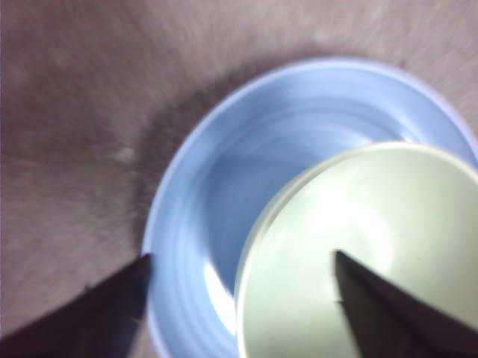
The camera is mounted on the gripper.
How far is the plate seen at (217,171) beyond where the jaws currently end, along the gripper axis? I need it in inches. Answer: Approximately 2.3 in.
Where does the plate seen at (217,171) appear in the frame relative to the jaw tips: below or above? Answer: The plate seen at (217,171) appears above the jaw tips in the frame.
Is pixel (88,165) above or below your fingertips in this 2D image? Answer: In the 2D image, pixel (88,165) is above the fingertips.
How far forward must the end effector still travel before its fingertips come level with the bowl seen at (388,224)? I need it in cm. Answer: About 6.8 cm, forward only.
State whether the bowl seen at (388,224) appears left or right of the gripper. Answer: Hmm, right.
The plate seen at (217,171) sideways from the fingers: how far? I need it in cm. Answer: Best guess: 1.5 cm to the left.
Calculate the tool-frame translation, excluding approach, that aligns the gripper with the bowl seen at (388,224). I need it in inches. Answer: The gripper should go 3.2 in to the right and 0.9 in down.
